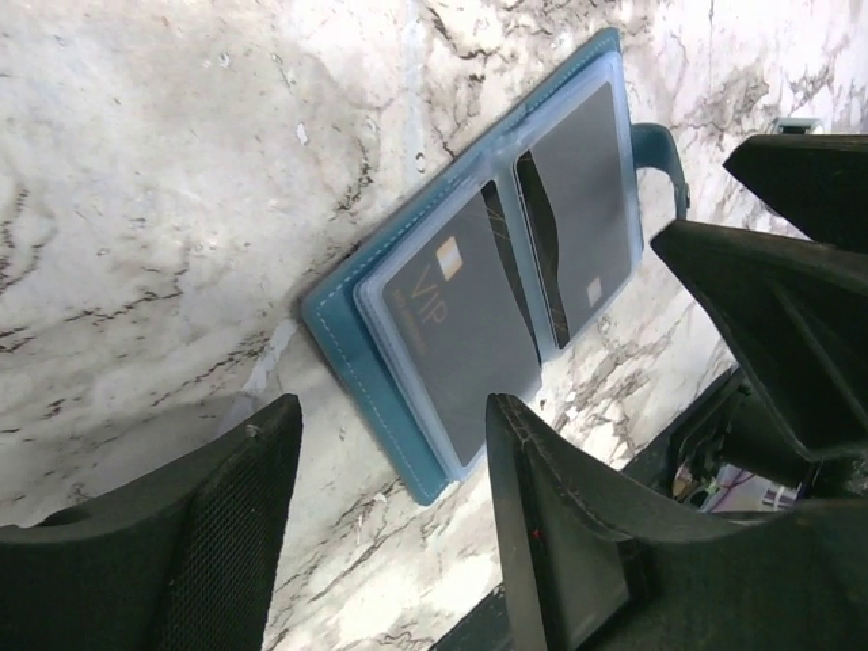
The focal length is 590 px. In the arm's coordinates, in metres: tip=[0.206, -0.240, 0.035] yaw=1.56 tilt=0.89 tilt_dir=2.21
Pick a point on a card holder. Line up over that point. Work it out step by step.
Card holder: at (469, 290)
Going straight down, the gripper lands at: (338, 377)
Offset right in the picture ≈ 0.046 m
Offset up in the picture ≈ 0.016 m
Picture right, in the arm's axes = (cos(yaw), sin(yaw)) = (cos(1.56), sin(1.56)) = (0.011, 1.000)
Picture up, in the arm's axes = (-sin(yaw), cos(yaw)) = (-1.000, 0.011)
Move = offset right * picture right + offset up * picture up = 0.046 * (0.011, 1.000) + 0.016 * (-1.000, 0.011) = (-0.015, 0.046) m
Target = tip + move = (0.206, -0.240) + (-0.015, 0.046) = (0.191, -0.194) m
Length of the move = sqrt((-0.015)^2 + 0.046^2) = 0.048 m
Lined up before the move (within 0.02 m)? 0.048 >= 0.02, so no
